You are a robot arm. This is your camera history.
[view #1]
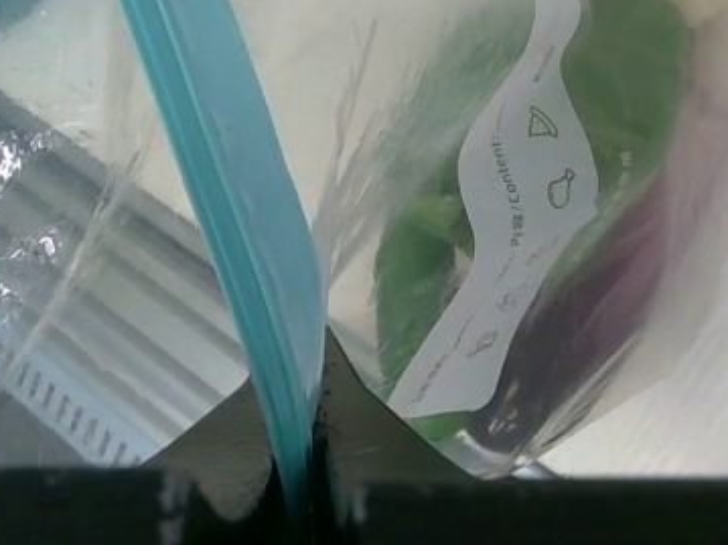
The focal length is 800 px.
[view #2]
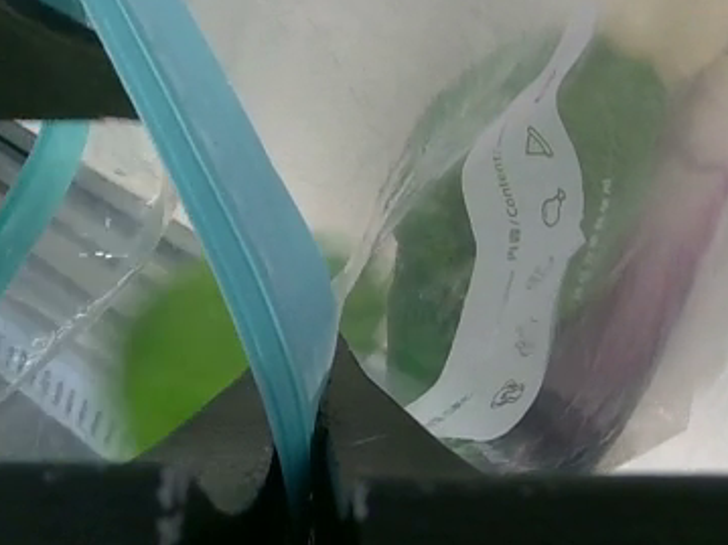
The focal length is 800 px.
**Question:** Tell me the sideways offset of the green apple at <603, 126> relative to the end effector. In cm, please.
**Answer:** right: 11.6

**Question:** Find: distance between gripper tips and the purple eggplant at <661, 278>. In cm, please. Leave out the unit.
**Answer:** 20.6

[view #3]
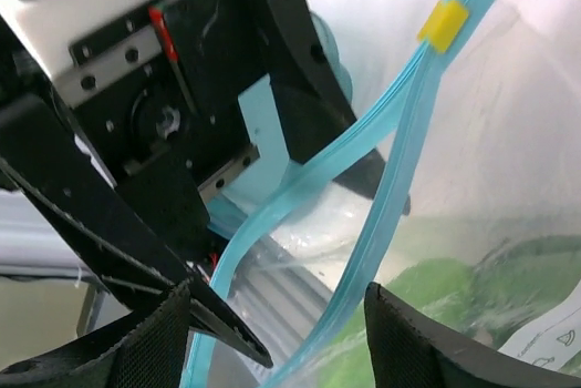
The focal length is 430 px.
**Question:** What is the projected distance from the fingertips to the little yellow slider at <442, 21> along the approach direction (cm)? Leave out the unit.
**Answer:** 6.5

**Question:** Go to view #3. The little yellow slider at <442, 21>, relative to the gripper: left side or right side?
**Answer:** right

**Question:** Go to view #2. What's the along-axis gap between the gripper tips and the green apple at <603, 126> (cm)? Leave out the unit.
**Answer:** 15.3

